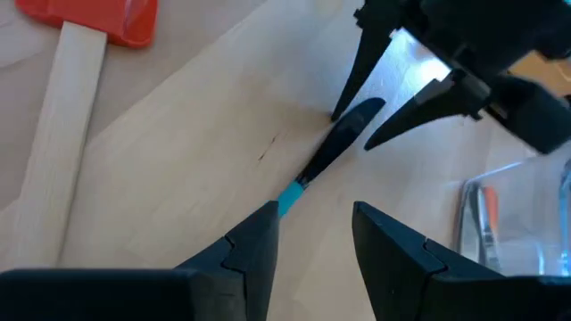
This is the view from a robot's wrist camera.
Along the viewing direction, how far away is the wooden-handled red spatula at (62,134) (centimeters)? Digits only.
14
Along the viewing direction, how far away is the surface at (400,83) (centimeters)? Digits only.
29
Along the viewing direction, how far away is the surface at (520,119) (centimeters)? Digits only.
17
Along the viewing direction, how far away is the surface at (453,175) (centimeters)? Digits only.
29
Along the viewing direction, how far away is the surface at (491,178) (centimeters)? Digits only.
32
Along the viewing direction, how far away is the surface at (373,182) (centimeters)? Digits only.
23
